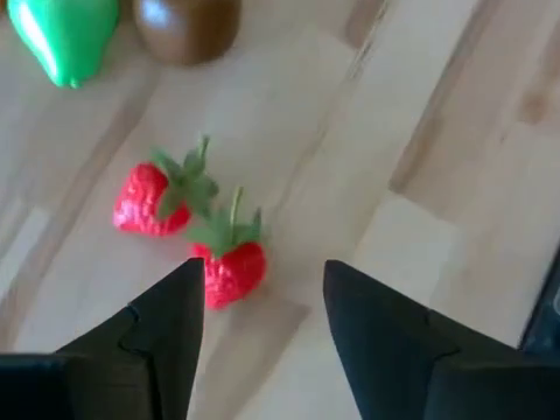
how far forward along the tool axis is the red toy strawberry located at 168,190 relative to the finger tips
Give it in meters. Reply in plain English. Along the tool axis, the red toy strawberry located at 168,190 sits beyond the tool tip by 0.045 meters.
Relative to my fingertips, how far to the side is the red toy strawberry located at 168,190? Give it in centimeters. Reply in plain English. The off-center distance of the red toy strawberry located at 168,190 from the gripper centerline is 3.3 centimeters left.
